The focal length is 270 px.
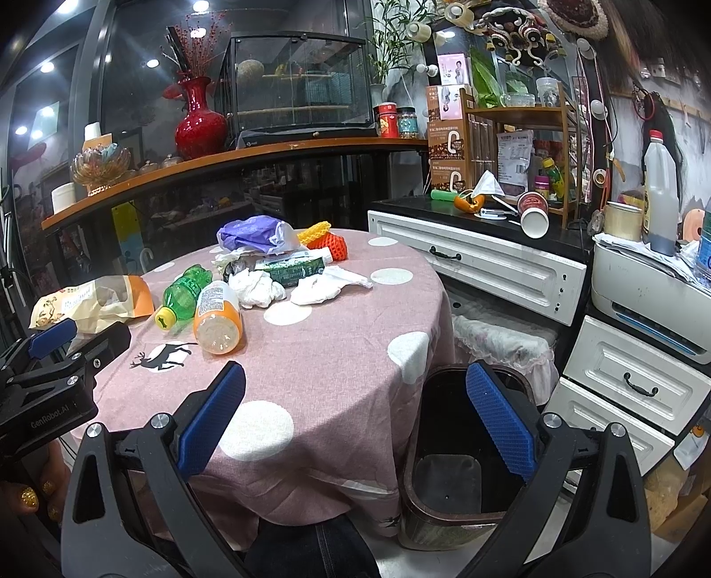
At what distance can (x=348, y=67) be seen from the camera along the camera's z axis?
1.00 meters

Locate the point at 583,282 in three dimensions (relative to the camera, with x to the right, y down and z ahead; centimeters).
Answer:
(48.4, -1.1, 43.9)

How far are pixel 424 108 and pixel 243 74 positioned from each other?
820 mm

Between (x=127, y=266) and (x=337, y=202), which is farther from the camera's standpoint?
(x=337, y=202)

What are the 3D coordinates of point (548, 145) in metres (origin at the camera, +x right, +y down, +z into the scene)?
(0.735, -0.549, 0.758)

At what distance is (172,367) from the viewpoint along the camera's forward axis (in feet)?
0.90

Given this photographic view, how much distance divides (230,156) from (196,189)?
150.5 cm

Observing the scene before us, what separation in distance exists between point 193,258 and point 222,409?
30.41 inches

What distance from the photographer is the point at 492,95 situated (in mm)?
611

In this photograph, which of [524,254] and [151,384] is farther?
[524,254]

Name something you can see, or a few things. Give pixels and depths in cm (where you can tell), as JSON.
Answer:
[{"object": "dark empty bin", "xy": [449, 485], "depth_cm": 48.5}, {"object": "white-and-orange bottle", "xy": [218, 318], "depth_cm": 27.5}, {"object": "padded stool", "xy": [502, 343], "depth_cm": 63.6}, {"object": "printer", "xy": [645, 285]}, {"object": "tipped paper cup", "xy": [533, 214], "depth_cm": 47.6}]

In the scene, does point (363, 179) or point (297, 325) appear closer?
point (297, 325)

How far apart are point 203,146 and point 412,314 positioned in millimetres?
1031

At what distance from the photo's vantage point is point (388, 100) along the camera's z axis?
4.113 ft

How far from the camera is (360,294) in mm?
416

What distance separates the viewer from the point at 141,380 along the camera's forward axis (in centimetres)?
24.8

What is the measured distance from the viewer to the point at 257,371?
0.893 ft

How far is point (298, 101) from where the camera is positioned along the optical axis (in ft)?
3.14
